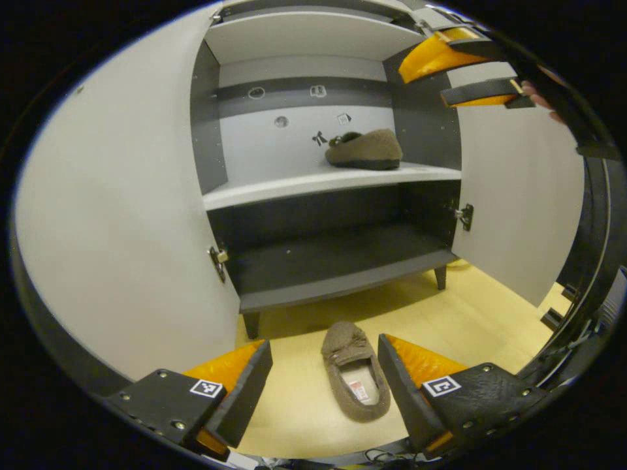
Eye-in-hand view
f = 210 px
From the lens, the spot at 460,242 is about 13.9 inches away.
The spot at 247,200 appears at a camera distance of 10.1 inches.
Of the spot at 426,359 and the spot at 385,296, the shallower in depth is the spot at 426,359.
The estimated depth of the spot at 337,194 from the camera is 20.6 inches.
